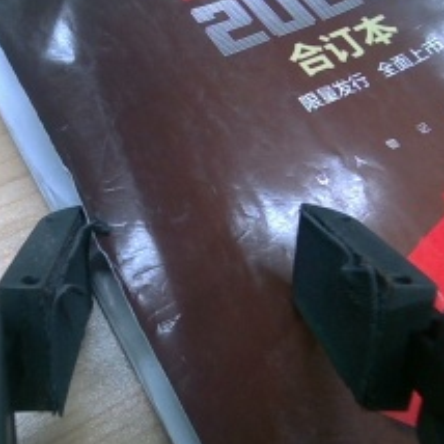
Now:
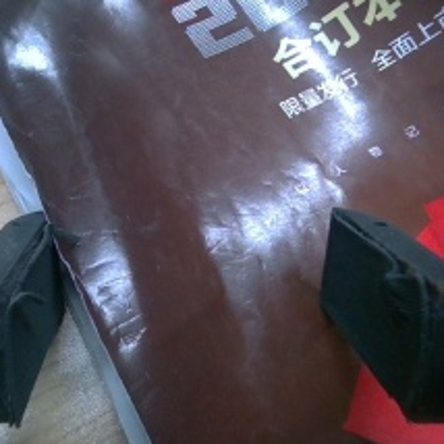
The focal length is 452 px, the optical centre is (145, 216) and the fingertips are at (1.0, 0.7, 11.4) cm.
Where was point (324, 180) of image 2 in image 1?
[345, 171]
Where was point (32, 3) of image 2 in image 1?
out of view
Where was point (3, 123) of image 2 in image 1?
[37, 115]
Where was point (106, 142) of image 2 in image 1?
[136, 135]
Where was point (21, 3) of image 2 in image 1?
out of view
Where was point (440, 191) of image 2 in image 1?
out of view
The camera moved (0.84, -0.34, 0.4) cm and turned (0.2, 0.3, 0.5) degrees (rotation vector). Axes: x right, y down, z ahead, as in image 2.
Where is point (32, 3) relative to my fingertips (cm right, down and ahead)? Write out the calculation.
In image 1: out of view, so can't triangulate
Estimated depth ≈ 13.5 cm
Right of the camera = (x − centre x) × depth ÷ focal length = (32 − 145) × 13.5 ÷ 452 = -3.4 cm
Down from the camera = (y − centre y) × depth ÷ focal length = (3 − 216) × 13.5 ÷ 452 = -6.4 cm
From the fingertips = (right, down, depth) − fingertips = (-3.4, -6.4, 13.5) − (1.0, 0.7, 11.4) = (-4.4, -7.1, 2.1) cm
Between the fingers? no
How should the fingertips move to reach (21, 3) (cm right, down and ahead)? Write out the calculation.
In image 1: out of view, so can't triangulate
Estimated depth ≈ 13.5 cm
Right of the camera = (x − centre x) × depth ÷ focal length = (21 − 145) × 13.5 ÷ 452 = -3.7 cm
Down from the camera = (y − centre y) × depth ÷ focal length = (3 − 216) × 13.5 ÷ 452 = -6.4 cm
From the fingertips = (right, down, depth) − fingertips = (-3.7, -6.4, 13.5) − (1.0, 0.7, 11.4) = (-4.7, -7.1, 2.1) cm
Between the fingers? no
